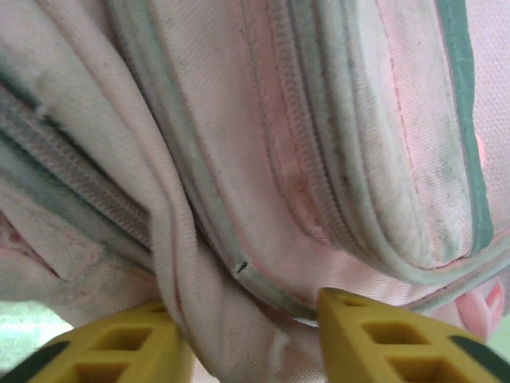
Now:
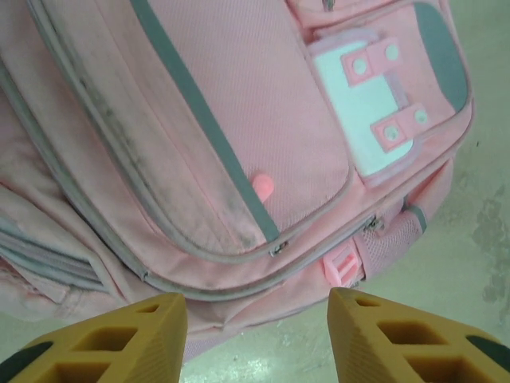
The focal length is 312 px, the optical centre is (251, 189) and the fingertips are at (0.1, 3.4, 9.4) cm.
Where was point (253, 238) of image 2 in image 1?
[457, 244]
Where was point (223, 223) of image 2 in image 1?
[421, 201]
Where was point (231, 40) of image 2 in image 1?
out of view
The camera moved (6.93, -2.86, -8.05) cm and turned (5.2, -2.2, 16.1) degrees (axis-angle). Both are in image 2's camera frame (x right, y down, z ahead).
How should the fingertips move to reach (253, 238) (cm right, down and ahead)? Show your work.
Match in image 1: (457, 244)
Lens distortion: small
Corrected for the turn = (457, 244) rotated by (-5.2, 2.2, -16.1) degrees = (489, 211)
Disparity in x = 489 - 253 = 236 px
Pixels from centre = 489 - 251 = 238 px
Depth = (focal length * move right - pixels from centre * move ahead) / disparity = (312 * 6.93 - 238 * (-8.05)) / 236 = (2162.16 - (-1915.9)) / 236 = 4078.06 / 236 = 17.3 cm
Right of the camera = (x - centre x) * depth / focal length = (253 - 251) * 17.3 / 312 = 0.1 cm
Down from the camera = (y - centre y) * depth / focal length = (238 - 189) * 17.3 / 312 = 2.7 cm
Offset = (right, down, depth) - fingertips = (0.1, 2.7, 17.3) - (0.1, 3.4, 9.4) = (0.0, -0.7, 7.9) cm
Is that point where the fingertips would close? no
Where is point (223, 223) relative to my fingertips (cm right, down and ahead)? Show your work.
Match in image 1: (421, 201)
Lens distortion: small
Corrected for the turn = (421, 201) rotated by (-5.2, 2.2, -16.1) degrees = (437, 179)
Disparity in x = 437 - 223 = 214 px
Pixels from centre = 437 - 251 = 186 px
Depth = (focal length * move right - pixels from centre * move ahead) / disparity = (312 * 6.93 - 186 * (-8.05)) / 214 = (2162.16 - (-1497.3)) / 214 = 3659.46 / 214 = 17.1 cm
Right of the camera = (x - centre x) * depth / focal length = (223 - 251) * 17.1 / 312 = -1.5 cm
Down from the camera = (y - centre y) * depth / focal length = (223 - 189) * 17.1 / 312 = 1.9 cm
Offset = (right, down, depth) - fingertips = (-1.5, 1.9, 17.1) - (0.1, 3.4, 9.4) = (-1.6, -1.5, 7.7) cm
Is that point where the fingertips would close? no
